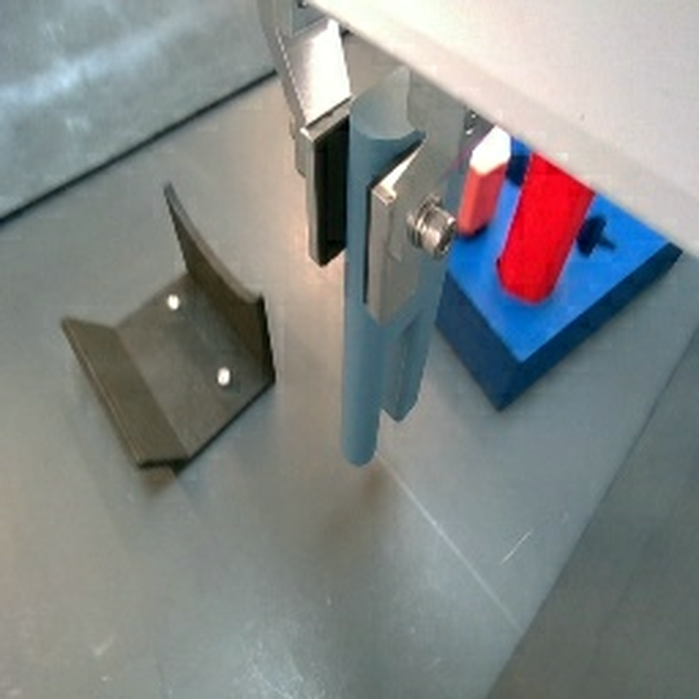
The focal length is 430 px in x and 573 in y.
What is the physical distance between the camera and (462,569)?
0.269 m

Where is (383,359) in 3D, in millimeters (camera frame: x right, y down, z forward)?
(19, 3, 187)

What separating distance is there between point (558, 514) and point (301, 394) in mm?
190

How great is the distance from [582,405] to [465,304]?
0.110 metres

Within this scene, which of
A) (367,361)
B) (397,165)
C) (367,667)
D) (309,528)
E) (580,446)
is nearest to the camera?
(397,165)

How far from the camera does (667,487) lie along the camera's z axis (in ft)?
0.859

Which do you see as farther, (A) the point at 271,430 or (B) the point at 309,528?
(A) the point at 271,430

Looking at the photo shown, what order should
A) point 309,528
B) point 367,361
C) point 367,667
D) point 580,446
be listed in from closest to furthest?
point 367,361 < point 367,667 < point 309,528 < point 580,446

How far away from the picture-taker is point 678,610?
0.688ft

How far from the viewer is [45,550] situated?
10.75 inches

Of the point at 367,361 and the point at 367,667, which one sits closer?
the point at 367,361

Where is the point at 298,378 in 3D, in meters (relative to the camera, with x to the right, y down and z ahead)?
(-0.033, 0.017, 0.334)

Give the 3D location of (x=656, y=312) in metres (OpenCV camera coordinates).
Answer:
(0.273, -0.024, 0.365)

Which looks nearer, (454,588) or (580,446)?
(454,588)

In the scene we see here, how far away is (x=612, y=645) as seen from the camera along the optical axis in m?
0.214

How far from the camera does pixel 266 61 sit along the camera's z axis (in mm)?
532

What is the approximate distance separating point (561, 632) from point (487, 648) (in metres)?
0.041

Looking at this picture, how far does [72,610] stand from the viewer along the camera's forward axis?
0.842ft

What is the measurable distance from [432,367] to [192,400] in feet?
0.608

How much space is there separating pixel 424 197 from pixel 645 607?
215 millimetres

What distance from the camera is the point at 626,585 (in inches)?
9.15

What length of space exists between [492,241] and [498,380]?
84mm

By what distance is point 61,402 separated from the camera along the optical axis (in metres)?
0.323
